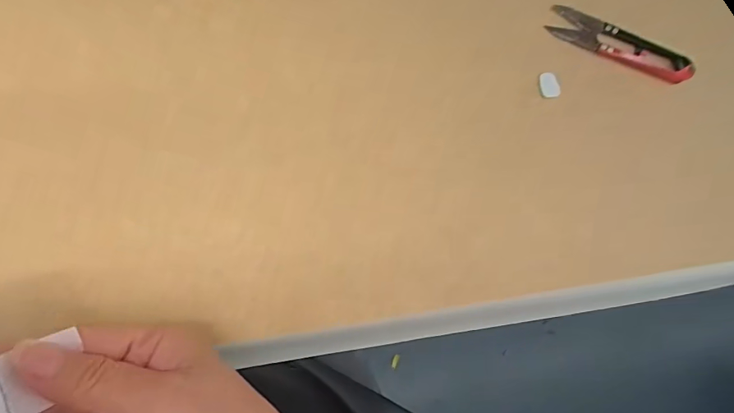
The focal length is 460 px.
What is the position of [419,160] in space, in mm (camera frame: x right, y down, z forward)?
(33, -30, 299)

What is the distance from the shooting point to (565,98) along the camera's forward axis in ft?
1.040

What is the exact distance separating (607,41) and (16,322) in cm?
40.2

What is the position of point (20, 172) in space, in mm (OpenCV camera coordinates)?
(-198, -20, 258)

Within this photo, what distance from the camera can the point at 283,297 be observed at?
27.3 centimetres

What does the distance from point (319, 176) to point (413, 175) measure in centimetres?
6.0

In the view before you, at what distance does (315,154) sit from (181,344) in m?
0.134

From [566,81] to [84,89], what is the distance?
1.005 ft

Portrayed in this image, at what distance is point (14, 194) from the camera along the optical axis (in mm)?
256

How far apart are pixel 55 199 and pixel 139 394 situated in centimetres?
13.7

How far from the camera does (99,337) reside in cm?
20.8

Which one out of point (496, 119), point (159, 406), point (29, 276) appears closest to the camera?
point (159, 406)

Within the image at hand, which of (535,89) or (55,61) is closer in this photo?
(55,61)

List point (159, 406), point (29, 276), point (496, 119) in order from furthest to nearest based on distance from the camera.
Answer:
point (496, 119), point (29, 276), point (159, 406)

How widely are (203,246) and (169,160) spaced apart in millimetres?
56

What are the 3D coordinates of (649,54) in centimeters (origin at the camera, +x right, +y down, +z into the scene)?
(19.5, -10.5, 32.8)

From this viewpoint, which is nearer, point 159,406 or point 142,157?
point 159,406

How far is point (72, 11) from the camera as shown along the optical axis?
0.895ft

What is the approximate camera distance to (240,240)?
0.274 m

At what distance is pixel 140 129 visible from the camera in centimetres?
27.3

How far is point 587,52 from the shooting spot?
0.321 metres

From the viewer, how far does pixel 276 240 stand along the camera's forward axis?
0.907 feet

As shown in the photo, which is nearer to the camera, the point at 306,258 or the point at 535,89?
the point at 306,258
